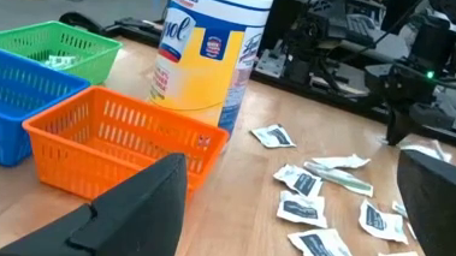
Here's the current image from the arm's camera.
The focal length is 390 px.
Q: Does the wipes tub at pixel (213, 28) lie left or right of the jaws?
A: left
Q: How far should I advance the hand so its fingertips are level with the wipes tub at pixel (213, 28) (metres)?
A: 0.274
